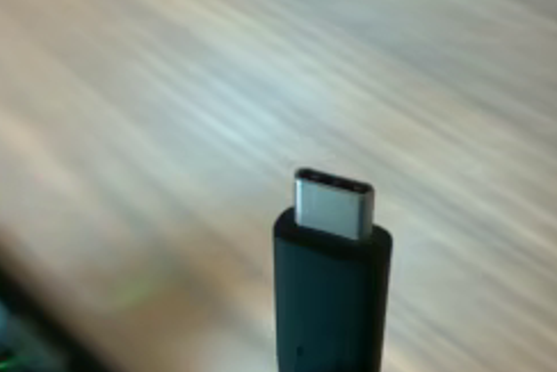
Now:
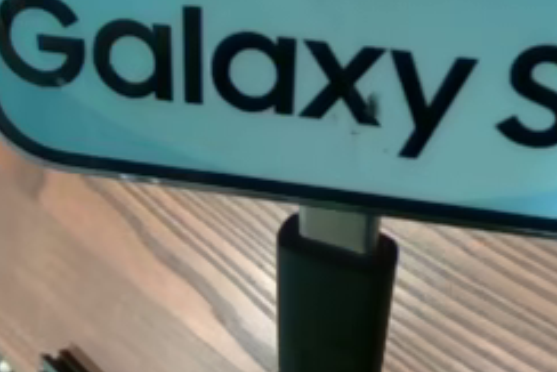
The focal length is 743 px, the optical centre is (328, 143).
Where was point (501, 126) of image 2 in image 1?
moved
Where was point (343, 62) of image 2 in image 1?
moved
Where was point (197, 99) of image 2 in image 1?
moved
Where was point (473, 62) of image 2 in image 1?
moved
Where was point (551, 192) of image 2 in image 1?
moved
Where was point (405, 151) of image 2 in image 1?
moved
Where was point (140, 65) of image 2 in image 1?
out of view
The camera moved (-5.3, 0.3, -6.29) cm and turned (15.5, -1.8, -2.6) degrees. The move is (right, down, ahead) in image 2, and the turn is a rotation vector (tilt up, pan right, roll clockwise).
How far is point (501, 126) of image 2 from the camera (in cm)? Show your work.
Match in image 1: it moved, so can't triangulate
Depth by eye ≈ 6.4 cm
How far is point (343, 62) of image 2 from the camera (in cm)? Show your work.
Match in image 1: it moved, so can't triangulate
Depth by eye ≈ 6.4 cm
